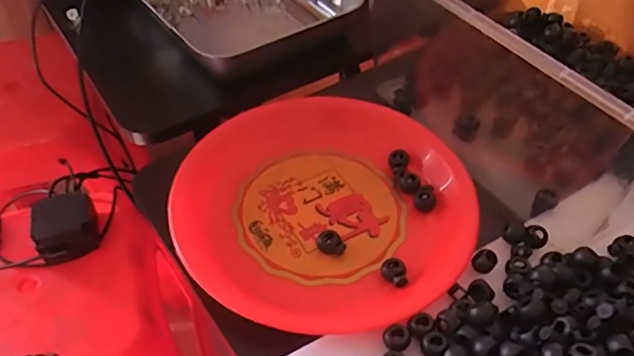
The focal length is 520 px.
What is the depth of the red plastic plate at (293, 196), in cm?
41.8
